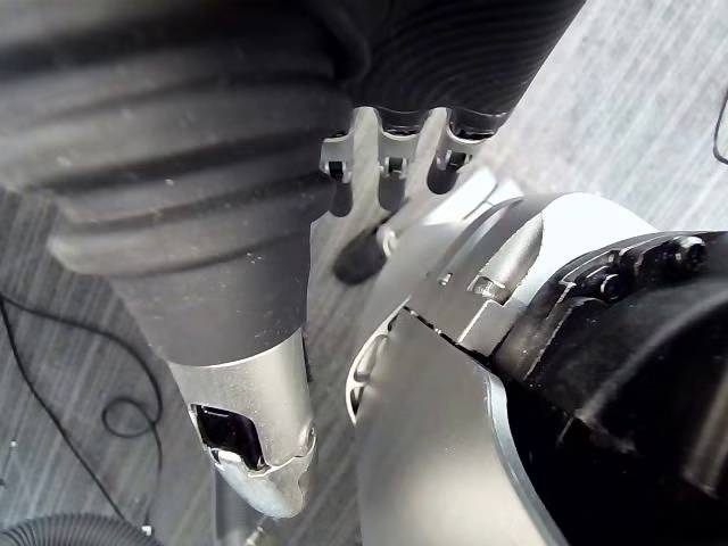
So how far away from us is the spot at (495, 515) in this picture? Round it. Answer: Around 9 cm
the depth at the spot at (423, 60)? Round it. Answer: Around 8 cm
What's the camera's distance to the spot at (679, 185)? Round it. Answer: Around 53 cm
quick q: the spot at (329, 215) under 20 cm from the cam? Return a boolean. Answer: False
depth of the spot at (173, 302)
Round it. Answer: Around 5 cm
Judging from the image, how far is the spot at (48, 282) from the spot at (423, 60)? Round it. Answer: Around 79 cm
